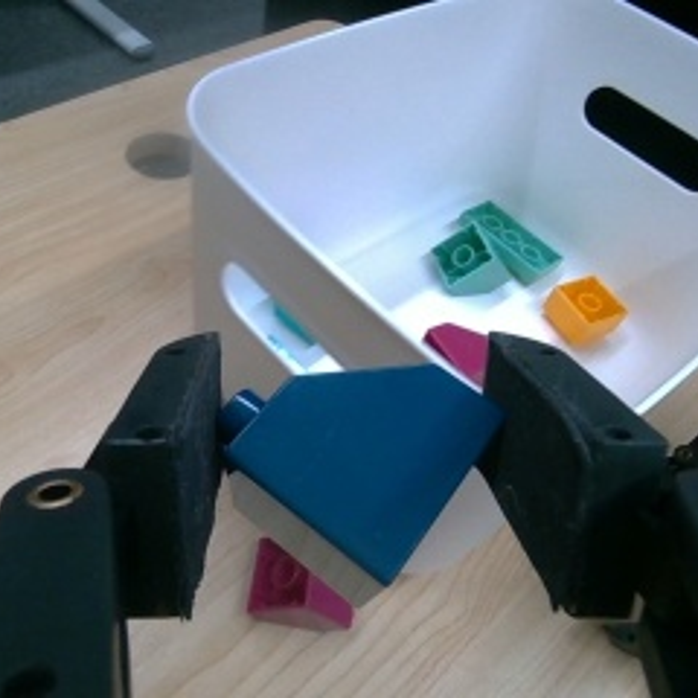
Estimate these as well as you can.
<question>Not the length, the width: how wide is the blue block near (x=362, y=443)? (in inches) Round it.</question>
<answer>Around 1 in.</answer>
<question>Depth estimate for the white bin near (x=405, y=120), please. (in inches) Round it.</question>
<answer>Around 13 in.</answer>
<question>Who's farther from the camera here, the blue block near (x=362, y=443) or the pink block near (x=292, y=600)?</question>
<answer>The pink block.</answer>
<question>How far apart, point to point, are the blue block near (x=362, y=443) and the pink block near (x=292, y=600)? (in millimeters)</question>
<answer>Around 178 mm.</answer>
